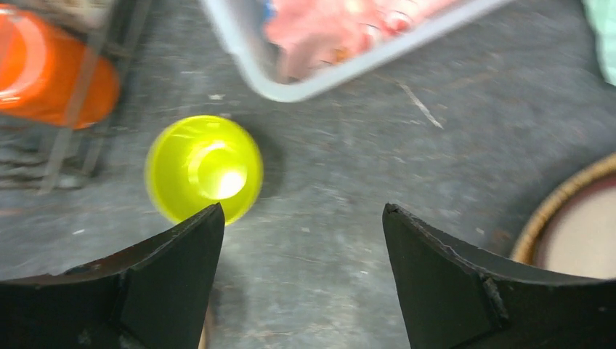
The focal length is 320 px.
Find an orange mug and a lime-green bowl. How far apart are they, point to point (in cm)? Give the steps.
Orange mug: pixel (41, 52), depth: about 24.0 cm
Lime-green bowl: pixel (204, 163), depth: about 34.7 cm
Difference in the image plane: about 12.2 cm
Depth difference = 34.7 - 24.0 = 10.7 cm
Distance = sqrt(difference in the image plane^2 + depth difference^2) = sqrt(12.2^2 + 10.7^2) = 16.2 cm
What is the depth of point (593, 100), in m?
0.337
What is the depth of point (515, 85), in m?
0.342
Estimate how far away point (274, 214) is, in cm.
35.3
